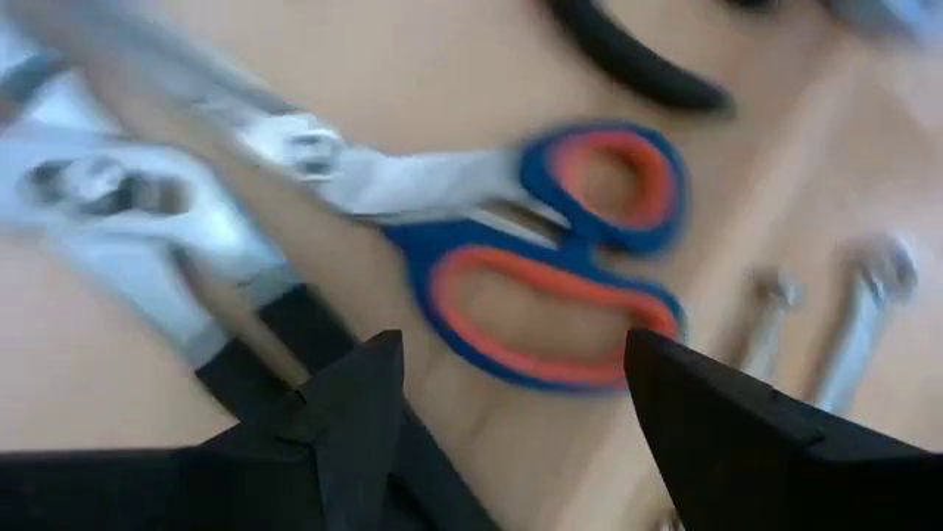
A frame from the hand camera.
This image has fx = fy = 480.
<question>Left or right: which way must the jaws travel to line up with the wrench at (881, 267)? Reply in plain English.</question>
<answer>From the hand's current position, the wrench at (881, 267) is to the right.</answer>
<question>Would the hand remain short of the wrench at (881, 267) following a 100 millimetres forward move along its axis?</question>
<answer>No</answer>
